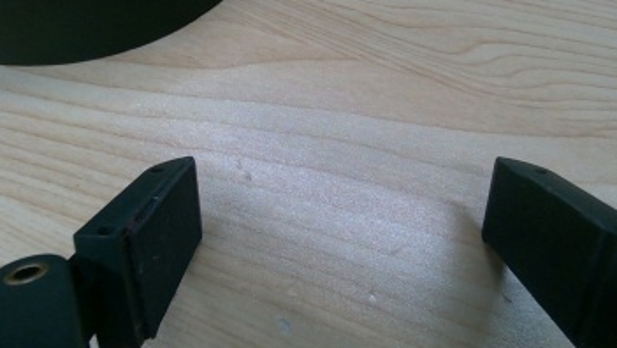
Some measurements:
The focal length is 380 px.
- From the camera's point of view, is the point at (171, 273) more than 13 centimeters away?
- no
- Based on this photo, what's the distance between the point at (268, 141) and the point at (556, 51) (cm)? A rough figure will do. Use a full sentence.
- The actual distance between the point at (268, 141) and the point at (556, 51) is close to 11 centimeters.
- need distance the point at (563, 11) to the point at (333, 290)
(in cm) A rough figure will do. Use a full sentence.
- The distance from the point at (563, 11) to the point at (333, 290) is 13 centimeters.
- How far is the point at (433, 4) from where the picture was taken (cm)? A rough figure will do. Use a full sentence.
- The camera sees the point at (433, 4) at a depth of 14 centimeters.
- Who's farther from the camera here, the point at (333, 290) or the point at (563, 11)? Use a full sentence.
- Of the point at (333, 290) and the point at (563, 11), the one with the larger depth is the point at (563, 11).
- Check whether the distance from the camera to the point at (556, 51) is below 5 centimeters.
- no
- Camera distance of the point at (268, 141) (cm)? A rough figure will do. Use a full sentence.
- The point at (268, 141) is at a depth of 12 centimeters.
